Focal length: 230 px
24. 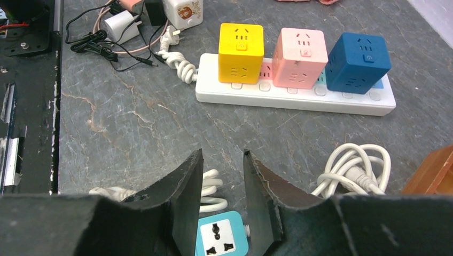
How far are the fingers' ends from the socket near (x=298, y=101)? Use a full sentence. The socket near (x=298, y=101) lies roughly 22.7 cm from the fingertips.
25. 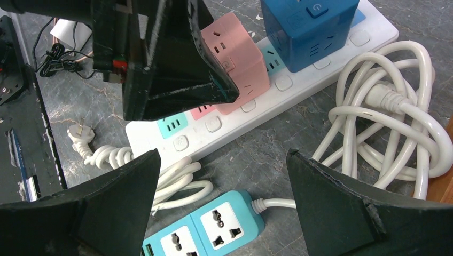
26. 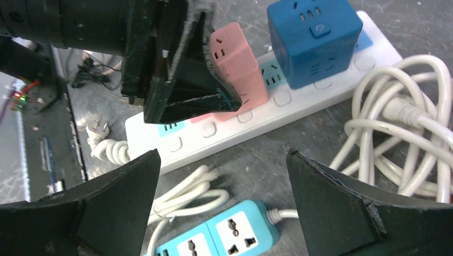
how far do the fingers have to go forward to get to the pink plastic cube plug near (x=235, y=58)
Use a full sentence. To be level with the pink plastic cube plug near (x=235, y=58), the gripper must still advance 8.7 cm.
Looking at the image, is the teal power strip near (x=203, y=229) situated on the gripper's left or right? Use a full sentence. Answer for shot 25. The side of the gripper that the teal power strip near (x=203, y=229) is on is the left.
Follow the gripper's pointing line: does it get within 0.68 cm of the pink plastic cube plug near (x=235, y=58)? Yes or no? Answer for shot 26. no
